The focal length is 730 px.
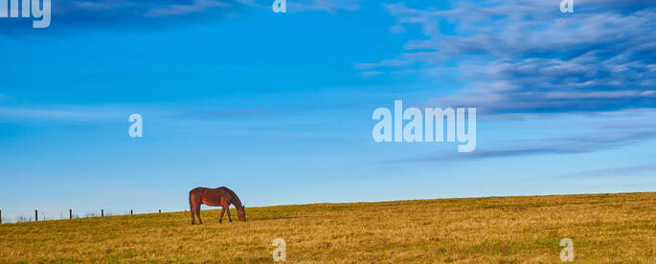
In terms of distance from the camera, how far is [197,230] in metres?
42.1

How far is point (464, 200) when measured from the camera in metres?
66.2

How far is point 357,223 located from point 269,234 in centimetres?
712

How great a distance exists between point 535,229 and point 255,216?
84.7ft

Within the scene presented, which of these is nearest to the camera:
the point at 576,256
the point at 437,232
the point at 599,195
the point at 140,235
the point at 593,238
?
the point at 576,256

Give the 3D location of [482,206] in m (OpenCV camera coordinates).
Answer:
(12.13, 5.83, 55.93)

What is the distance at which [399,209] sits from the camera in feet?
187

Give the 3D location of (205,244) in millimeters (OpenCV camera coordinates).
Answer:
(-5477, 5126, 33671)

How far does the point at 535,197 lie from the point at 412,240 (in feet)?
120

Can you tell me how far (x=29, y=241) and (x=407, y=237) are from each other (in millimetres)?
20916

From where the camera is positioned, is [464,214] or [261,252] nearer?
[261,252]

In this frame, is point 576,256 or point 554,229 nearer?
point 576,256

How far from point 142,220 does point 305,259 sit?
3137cm

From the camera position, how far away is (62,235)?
43.1 meters

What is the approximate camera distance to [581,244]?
27.0 meters

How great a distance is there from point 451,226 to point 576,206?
1692cm

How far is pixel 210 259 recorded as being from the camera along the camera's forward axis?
28222 mm

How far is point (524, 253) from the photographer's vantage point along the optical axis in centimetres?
2542

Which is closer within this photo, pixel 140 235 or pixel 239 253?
pixel 239 253

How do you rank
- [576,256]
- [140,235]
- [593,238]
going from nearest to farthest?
[576,256] < [593,238] < [140,235]

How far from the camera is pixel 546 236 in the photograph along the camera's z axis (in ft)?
97.9

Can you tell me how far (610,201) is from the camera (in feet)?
172

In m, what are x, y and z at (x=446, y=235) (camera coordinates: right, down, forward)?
(5.34, 4.67, 32.09)
